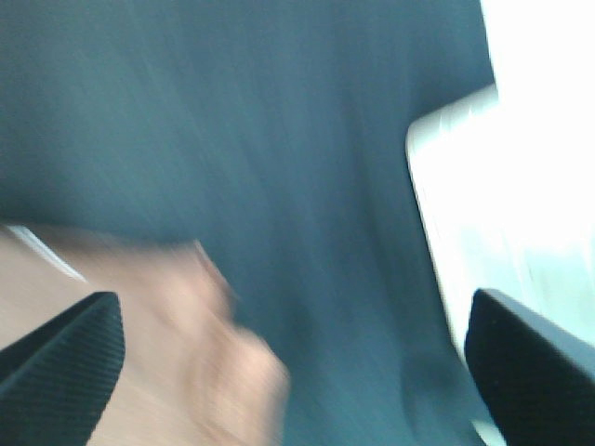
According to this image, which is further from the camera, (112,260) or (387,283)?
(387,283)

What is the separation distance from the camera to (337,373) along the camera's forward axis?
349mm

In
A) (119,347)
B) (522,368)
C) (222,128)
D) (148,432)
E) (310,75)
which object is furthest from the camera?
(310,75)

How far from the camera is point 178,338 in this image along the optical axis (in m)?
0.275

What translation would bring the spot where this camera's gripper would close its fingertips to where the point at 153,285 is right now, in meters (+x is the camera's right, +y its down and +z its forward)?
(-0.084, 0.017, 0.151)

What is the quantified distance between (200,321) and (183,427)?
5.9cm

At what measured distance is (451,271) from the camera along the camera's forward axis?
1.513 feet

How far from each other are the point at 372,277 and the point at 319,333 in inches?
3.16

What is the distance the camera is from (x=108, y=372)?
0.111 meters

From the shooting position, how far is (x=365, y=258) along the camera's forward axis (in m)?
0.401

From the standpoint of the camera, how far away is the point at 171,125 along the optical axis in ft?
0.982

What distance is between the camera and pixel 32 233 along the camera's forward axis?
0.234 m

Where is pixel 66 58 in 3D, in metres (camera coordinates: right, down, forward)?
(-0.129, -0.082, 0.262)

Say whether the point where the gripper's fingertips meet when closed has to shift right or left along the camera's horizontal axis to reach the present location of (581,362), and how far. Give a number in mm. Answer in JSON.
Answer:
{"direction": "right", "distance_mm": 51}

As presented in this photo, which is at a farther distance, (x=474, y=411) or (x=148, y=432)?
(x=474, y=411)

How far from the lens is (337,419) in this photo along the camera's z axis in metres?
0.339

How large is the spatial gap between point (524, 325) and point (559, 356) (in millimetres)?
12

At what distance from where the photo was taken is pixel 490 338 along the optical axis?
11.0cm

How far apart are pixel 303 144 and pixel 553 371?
30.4 centimetres

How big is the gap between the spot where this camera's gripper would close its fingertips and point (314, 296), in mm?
235

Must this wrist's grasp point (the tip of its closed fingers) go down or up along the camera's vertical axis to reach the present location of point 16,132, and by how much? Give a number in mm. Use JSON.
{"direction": "up", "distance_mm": 68}

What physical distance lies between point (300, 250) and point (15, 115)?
204 mm

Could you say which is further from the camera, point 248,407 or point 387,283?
point 387,283

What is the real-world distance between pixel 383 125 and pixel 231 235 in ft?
0.705

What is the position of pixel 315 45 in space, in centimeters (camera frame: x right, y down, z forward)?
(1.8, -14.1, 41.0)

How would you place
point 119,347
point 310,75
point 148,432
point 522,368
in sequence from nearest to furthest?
point 522,368 < point 119,347 < point 148,432 < point 310,75

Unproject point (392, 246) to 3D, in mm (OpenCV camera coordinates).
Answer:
(91, 41, 429)
